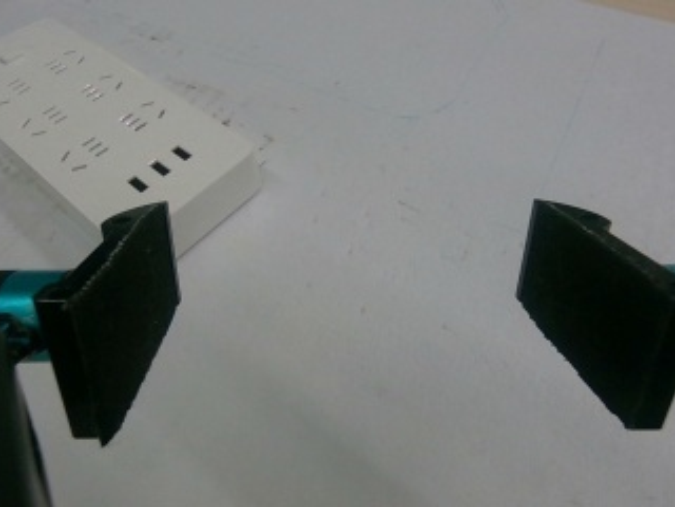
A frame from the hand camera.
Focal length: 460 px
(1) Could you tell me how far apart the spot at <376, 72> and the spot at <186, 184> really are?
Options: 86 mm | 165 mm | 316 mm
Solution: 165 mm
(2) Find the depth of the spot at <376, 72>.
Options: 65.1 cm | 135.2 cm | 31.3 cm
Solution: 31.3 cm
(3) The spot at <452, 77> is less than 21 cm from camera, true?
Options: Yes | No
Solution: No
